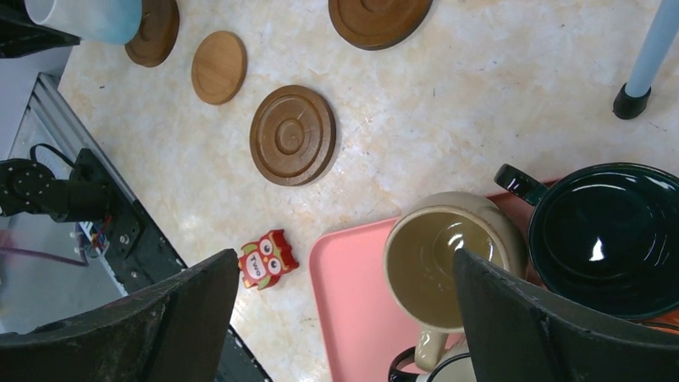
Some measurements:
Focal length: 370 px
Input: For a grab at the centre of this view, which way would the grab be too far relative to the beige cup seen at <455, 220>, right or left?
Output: left
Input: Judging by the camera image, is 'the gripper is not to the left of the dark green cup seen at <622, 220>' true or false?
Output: false
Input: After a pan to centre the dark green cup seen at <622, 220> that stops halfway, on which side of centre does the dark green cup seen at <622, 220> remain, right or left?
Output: right
